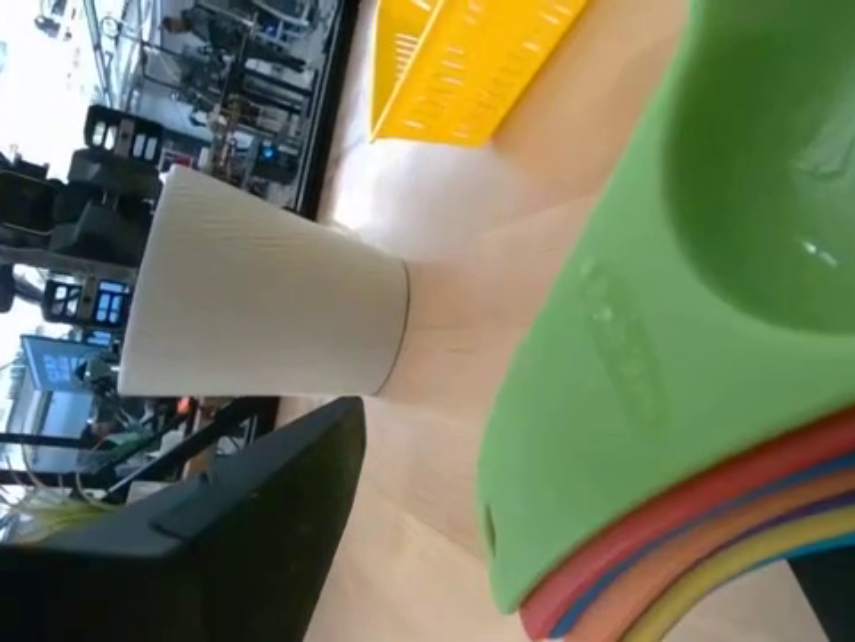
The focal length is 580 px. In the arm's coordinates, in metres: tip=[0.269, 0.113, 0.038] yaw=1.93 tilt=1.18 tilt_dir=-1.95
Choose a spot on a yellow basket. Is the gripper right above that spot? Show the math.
Yellow basket: at (462, 50)
Going straight down, the gripper lands at: (750, 434)
Gap right in the picture ≈ -0.086 m
Gap up in the picture ≈ 0.163 m
Picture right, in the arm's axes = (cos(yaw), sin(yaw)) = (cos(1.93), sin(1.93)) = (-0.352, 0.936)
Picture up, in the arm's axes = (-sin(yaw), cos(yaw)) = (-0.936, -0.352)
Move = gap right × picture right + gap up × picture up = -0.086 × (-0.352, 0.936) + 0.163 × (-0.936, -0.352) = (-0.122, -0.138) m
Goal = tip + move = (0.269, 0.113) + (-0.122, -0.138) = (0.147, -0.025) m
Length of the move = √((-0.122)² + (-0.138)²) = 0.184 m
Lined up (within 0.02 m)? 0.184 ≥ 0.02, so no
